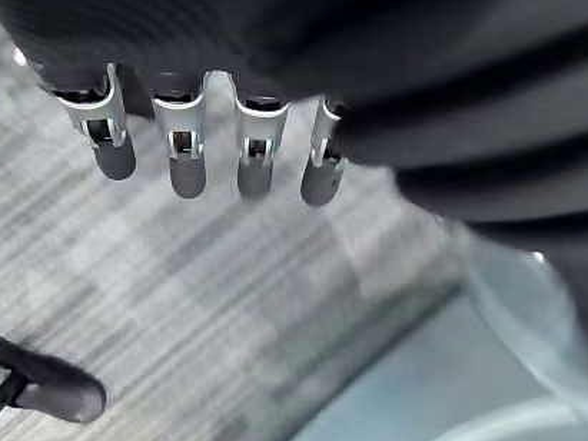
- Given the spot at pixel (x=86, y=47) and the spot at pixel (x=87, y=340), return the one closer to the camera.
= spot at pixel (x=86, y=47)
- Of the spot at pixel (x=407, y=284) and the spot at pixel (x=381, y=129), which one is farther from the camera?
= spot at pixel (x=407, y=284)
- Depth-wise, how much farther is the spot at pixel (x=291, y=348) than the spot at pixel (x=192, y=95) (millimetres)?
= 477
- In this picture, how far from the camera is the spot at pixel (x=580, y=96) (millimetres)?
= 72
